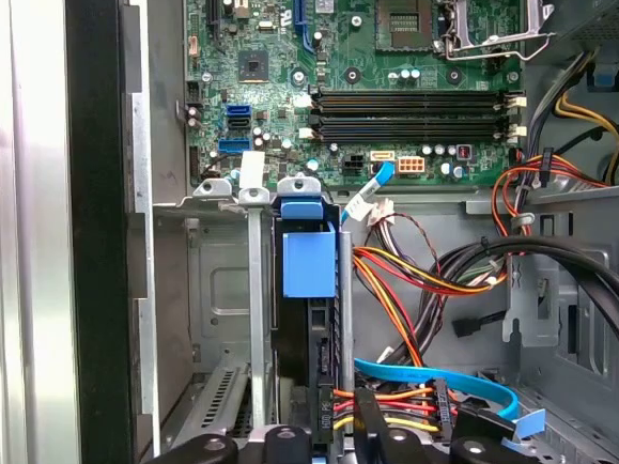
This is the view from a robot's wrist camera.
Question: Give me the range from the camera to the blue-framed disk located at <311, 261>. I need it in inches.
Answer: 6.7in.

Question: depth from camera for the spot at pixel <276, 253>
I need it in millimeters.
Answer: 173mm.

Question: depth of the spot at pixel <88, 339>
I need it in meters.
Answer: 0.151m.

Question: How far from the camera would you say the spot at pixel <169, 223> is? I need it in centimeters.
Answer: 26.6cm.

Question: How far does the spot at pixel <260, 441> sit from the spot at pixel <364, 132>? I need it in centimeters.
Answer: 24.2cm.

